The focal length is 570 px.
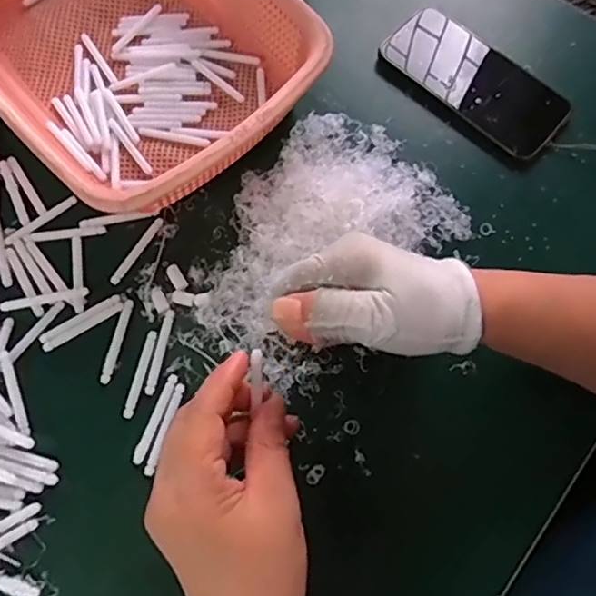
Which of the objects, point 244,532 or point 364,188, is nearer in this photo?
point 244,532

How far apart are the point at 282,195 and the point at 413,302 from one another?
16.0cm

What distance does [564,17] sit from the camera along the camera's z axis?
47.2 centimetres

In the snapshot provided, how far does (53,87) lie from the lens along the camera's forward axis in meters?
0.459

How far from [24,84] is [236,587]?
15.96 inches

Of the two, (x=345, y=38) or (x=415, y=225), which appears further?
(x=345, y=38)

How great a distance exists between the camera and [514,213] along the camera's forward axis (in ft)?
1.421

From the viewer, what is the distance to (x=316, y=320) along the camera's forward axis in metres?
0.290

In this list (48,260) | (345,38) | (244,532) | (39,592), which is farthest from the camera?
(345,38)

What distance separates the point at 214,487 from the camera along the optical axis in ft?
0.908

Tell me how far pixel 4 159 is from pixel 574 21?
1.631 ft

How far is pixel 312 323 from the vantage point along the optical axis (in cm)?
29.1

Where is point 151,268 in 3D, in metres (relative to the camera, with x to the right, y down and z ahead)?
(-0.108, -0.024, 0.422)

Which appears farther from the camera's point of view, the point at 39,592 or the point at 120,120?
the point at 120,120

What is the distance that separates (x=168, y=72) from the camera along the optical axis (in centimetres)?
46.0

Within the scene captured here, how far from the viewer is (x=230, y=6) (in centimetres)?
45.3

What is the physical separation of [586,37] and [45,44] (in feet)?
1.542

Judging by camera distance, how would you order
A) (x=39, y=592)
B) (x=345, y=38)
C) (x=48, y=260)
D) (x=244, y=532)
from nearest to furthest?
(x=244, y=532) < (x=39, y=592) < (x=48, y=260) < (x=345, y=38)

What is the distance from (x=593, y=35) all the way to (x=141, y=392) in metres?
0.477

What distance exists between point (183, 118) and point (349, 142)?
0.448ft

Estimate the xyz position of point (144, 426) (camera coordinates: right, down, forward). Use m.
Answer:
(-0.101, 0.083, 0.391)

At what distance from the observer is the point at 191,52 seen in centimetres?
46.5

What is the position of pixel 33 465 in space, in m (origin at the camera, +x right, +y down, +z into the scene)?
(-0.168, 0.104, 0.383)
